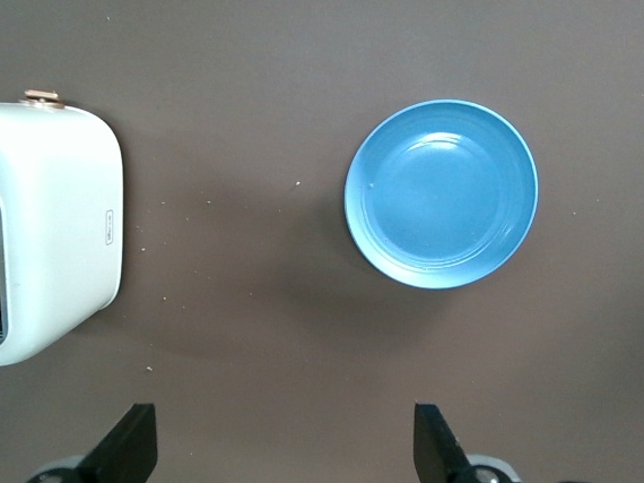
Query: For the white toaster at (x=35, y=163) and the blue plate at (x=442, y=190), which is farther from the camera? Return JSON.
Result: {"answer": "blue plate"}
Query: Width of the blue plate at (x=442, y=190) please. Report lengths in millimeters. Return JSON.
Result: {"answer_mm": 197}
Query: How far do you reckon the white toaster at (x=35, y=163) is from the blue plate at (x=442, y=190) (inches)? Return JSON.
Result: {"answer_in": 15.0}
